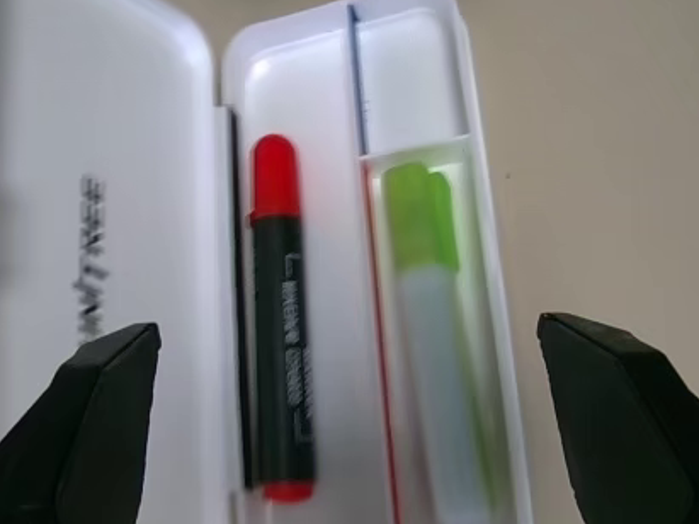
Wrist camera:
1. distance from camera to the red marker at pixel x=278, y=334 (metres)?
0.207
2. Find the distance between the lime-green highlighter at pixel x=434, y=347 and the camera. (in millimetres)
195
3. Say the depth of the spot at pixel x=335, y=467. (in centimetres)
20.1
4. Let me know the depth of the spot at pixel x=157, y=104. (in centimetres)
22.3
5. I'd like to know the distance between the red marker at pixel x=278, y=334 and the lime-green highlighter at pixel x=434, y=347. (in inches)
1.9
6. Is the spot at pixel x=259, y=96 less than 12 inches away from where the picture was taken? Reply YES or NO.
YES
